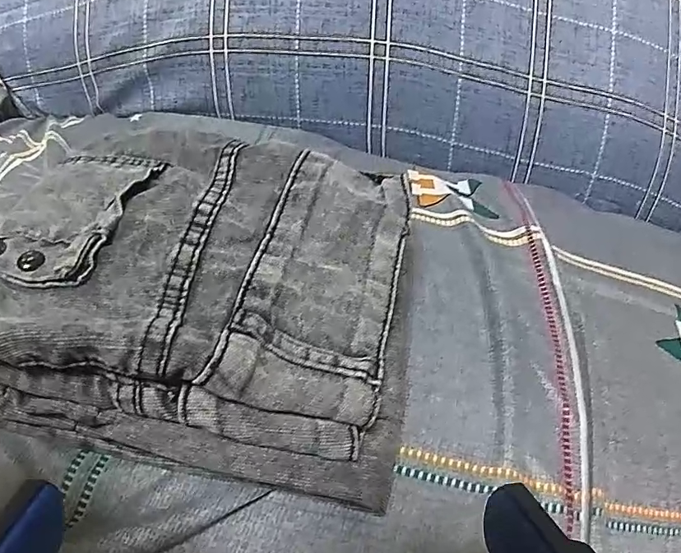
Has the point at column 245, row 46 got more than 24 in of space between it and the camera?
No.

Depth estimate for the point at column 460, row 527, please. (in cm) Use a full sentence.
Seen from the camera, the point at column 460, row 527 lies at a depth of 18.8 cm.

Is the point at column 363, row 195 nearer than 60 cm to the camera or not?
Yes.

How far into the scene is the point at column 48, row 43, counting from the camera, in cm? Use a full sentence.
The estimated depth of the point at column 48, row 43 from the camera is 44.8 cm.

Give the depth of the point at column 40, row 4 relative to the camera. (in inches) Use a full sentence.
The point at column 40, row 4 appears at a camera distance of 16.9 in.

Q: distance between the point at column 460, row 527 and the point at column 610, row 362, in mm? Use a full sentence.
The distance separating the point at column 460, row 527 and the point at column 610, row 362 is roughly 151 mm.

